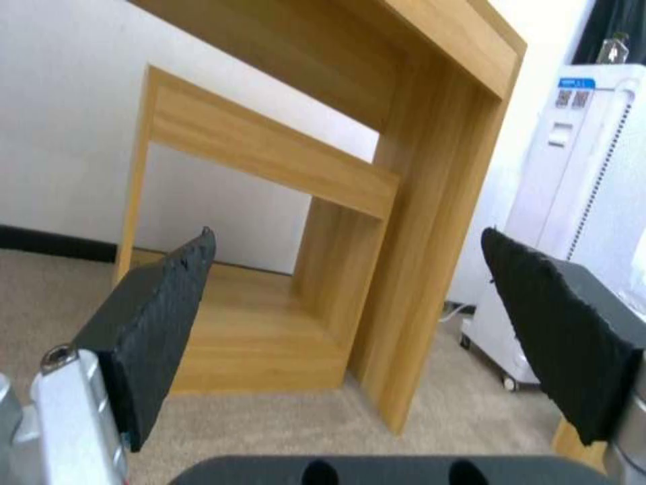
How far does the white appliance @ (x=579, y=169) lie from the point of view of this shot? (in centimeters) Estimated at 126.5 centimeters.
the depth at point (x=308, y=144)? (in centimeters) Somewhere near 70.7 centimeters.
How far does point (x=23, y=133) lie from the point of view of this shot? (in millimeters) Around 847 millimeters.
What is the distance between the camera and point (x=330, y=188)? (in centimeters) I'd say 76.1 centimeters.
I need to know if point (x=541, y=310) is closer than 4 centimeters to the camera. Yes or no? no
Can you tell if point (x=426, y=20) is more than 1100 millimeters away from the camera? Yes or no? no
